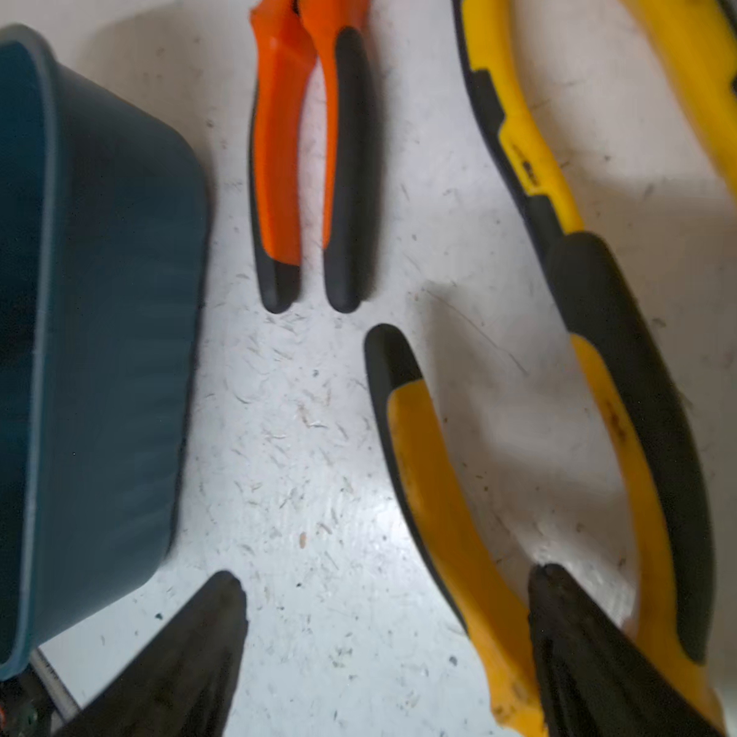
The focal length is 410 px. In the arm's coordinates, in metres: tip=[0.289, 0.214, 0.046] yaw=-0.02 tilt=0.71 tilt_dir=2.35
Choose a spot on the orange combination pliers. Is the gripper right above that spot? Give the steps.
Orange combination pliers: pixel (303, 29)
Spot straight below the gripper: (435, 566)
Gap right in the image: about -0.054 m
Gap up in the image: about 0.161 m
Image right, in the arm's axes = (cos(yaw), sin(yaw)) = (cos(-0.02), sin(-0.02)) = (1.000, -0.020)
Image up, in the arm's axes = (-sin(yaw), cos(yaw)) = (0.020, 1.000)
Move = gap right * image right + gap up * image up = -0.054 * (1.000, -0.020) + 0.161 * (0.020, 1.000) = (-0.051, 0.162) m
New position = tip + move = (0.289, 0.214) + (-0.051, 0.162) = (0.238, 0.376) m
Distance to move = sqrt((-0.051)^2 + 0.162^2) = 0.170 m
Lined up (within 0.02 m)? 0.170 >= 0.02, so no
